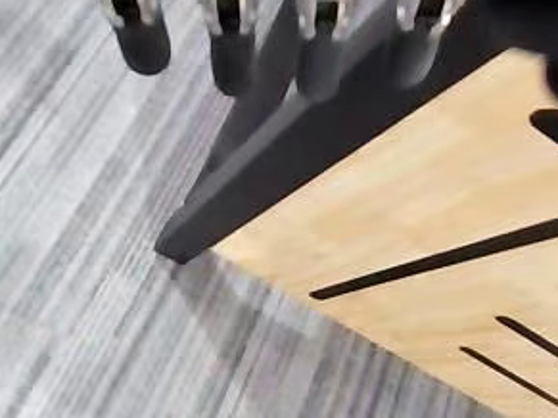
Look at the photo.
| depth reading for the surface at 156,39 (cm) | 15 |
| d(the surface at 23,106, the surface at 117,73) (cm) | 11 |
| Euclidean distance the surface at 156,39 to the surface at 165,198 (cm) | 51 |
